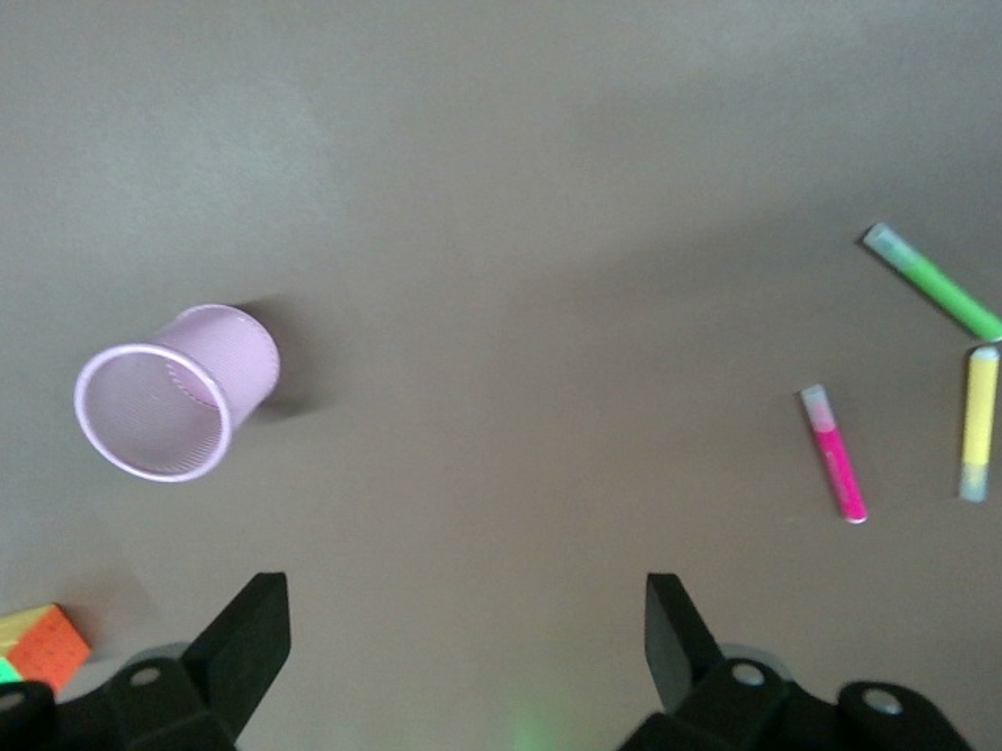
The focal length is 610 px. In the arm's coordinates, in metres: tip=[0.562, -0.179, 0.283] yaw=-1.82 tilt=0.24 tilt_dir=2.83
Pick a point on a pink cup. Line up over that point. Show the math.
Pink cup: pixel (162, 402)
Where the gripper would land: (496, 338)
Error right in the picture ≈ -0.235 m
Error up in the picture ≈ -0.032 m
Picture right, in the arm's axes = (cos(yaw), sin(yaw)) = (cos(-1.82), sin(-1.82)) = (-0.247, -0.969)
Picture up, in the arm's axes = (-sin(yaw), cos(yaw)) = (0.969, -0.247)
Move = error right * picture right + error up * picture up = -0.235 * (-0.247, -0.969) + (-0.032) * (0.969, -0.247) = (0.027, 0.236) m
Goal = tip + move = (0.562, -0.179) + (0.027, 0.236) = (0.589, 0.057) m
Length of the move = sqrt(0.027^2 + 0.236^2) = 0.238 m
Lined up before the move (within 0.02 m)? 0.238 >= 0.02, so no
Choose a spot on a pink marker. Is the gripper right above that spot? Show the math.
Pink marker: pixel (816, 399)
Where the gripper would land: (496, 338)
Error right in the picture ≈ 0.241 m
Error up in the picture ≈ -0.053 m
Picture right, in the arm's axes = (cos(yaw), sin(yaw)) = (cos(-1.82), sin(-1.82)) = (-0.247, -0.969)
Picture up, in the arm's axes = (-sin(yaw), cos(yaw)) = (0.969, -0.247)
Move = error right * picture right + error up * picture up = 0.241 * (-0.247, -0.969) + (-0.053) * (0.969, -0.247) = (-0.111, -0.220) m
Goal = tip + move = (0.562, -0.179) + (-0.111, -0.220) = (0.451, -0.399) m
Length of the move = sqrt((-0.111)^2 + (-0.220)^2) = 0.246 m
Lined up (within 0.02 m)? 0.246 >= 0.02, so no
